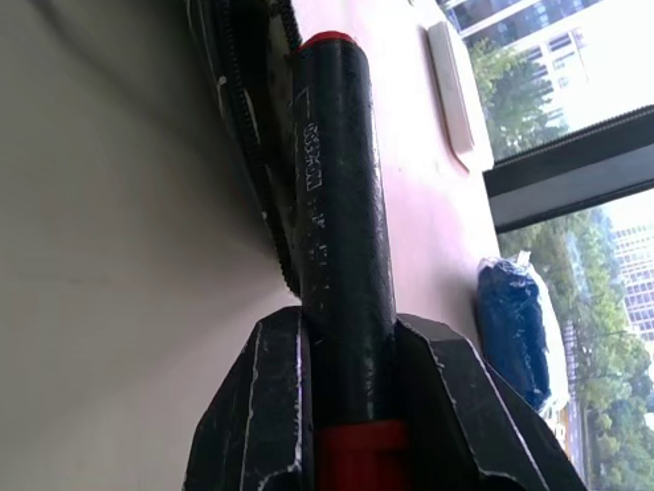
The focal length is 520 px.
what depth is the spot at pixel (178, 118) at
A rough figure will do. About 19 cm.
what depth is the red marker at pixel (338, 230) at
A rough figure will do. About 10 cm.
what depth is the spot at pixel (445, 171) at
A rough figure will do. About 52 cm.
